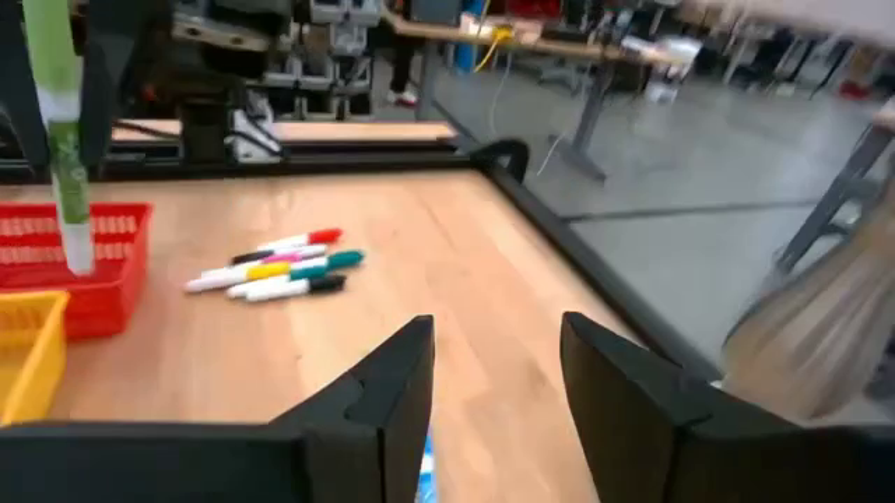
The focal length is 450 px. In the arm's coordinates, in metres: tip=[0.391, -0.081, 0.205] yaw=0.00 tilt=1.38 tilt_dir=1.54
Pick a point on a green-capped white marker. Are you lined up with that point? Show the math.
Green-capped white marker: pixel (53, 63)
Going straight down, the gripper lands: below the image
Offset right in the image ≈ -0.151 m
Offset up in the image ≈ 0.080 m
Image right, in the arm's axes = (cos(yaw), sin(yaw)) = (cos(0.00), sin(0.00)) = (1.000, 0.000)
Image up, in the arm's axes = (-sin(yaw), cos(yaw)) = (0.000, 1.000)
Move = offset right × image right + offset up × image up = -0.151 × (1.000, 0.000) + 0.080 × (0.000, 1.000) = (-0.151, 0.080) m
Target = tip + move = (0.391, -0.081) + (-0.151, 0.080) = (0.240, -0.001) m
Distance to move = √((-0.151)² + 0.080²) = 0.171 m
Lined up (within 0.02 m)? 0.171 ≥ 0.02, so no
